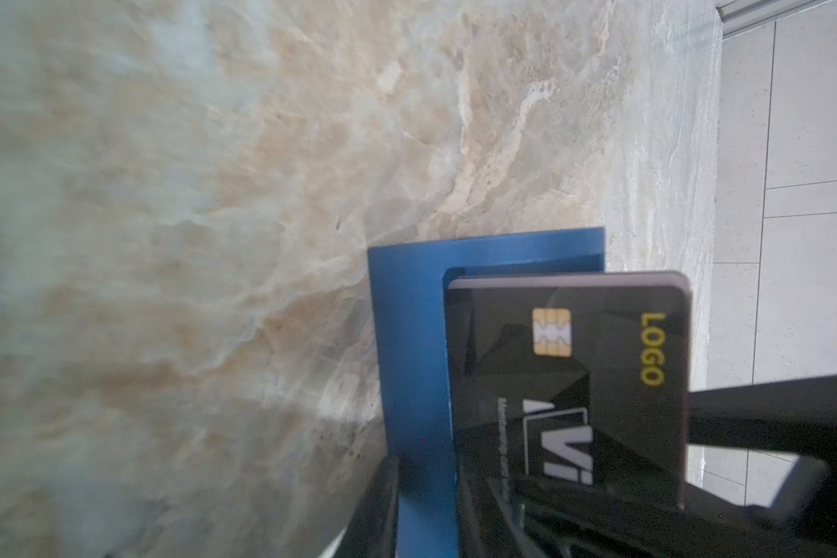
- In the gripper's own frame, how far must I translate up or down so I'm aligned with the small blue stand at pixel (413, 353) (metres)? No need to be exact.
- Up: 0.03 m.
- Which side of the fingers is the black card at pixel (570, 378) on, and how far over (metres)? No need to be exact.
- Right: 0.04 m.
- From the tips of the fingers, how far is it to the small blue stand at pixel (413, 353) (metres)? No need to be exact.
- 0.03 m.
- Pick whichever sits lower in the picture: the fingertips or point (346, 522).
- Point (346, 522).
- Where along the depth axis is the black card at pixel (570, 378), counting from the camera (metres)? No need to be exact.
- 0.08 m.
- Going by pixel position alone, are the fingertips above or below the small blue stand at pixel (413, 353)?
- Below.
